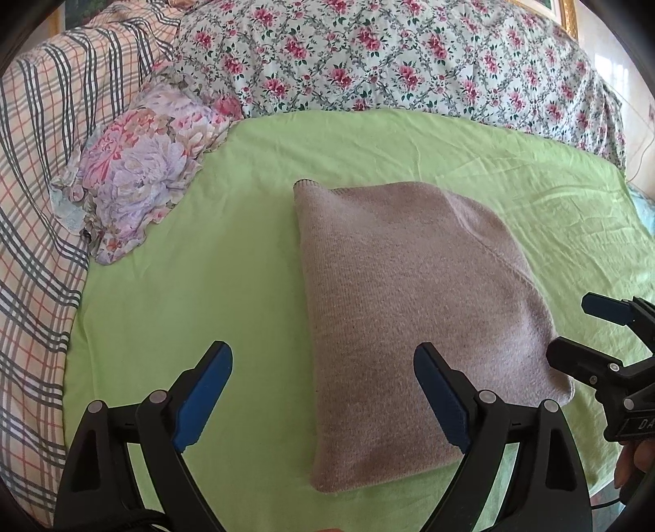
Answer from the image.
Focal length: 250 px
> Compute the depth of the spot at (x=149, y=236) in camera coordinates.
13.2 in.
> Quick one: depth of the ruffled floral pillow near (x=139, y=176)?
About 13.2 in.
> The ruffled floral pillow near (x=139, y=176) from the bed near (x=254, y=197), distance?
Looks like 9.0 in.
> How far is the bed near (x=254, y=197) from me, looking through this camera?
It's roughly 14.1 in from the lens.
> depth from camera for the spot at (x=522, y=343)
About 6.2 in.
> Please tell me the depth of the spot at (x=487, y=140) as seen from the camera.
16.3 in from the camera.
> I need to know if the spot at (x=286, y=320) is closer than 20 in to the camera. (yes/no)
Yes
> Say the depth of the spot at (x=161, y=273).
Maybe 11.5 in.
